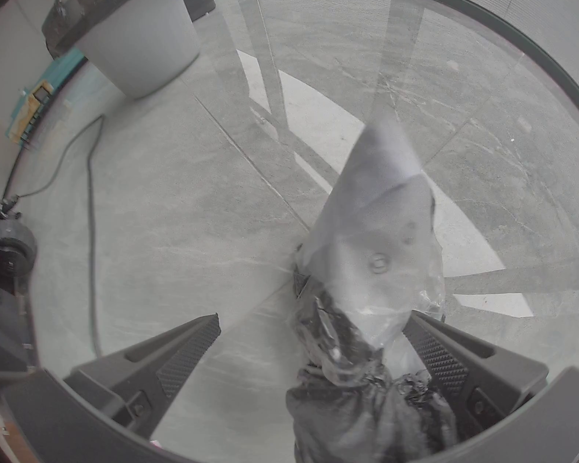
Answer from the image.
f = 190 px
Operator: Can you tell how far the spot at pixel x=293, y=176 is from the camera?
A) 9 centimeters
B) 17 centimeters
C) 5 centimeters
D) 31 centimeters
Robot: B
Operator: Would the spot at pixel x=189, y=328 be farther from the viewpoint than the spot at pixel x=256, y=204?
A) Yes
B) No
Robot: B
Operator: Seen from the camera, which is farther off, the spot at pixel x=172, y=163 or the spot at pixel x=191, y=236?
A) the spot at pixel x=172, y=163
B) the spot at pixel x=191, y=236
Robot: A
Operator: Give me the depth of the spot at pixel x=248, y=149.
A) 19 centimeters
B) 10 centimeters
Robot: A
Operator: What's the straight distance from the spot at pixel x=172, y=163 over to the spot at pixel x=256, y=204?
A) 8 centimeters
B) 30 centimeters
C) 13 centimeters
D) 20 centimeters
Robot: C
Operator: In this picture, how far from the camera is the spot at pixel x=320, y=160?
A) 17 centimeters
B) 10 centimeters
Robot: A
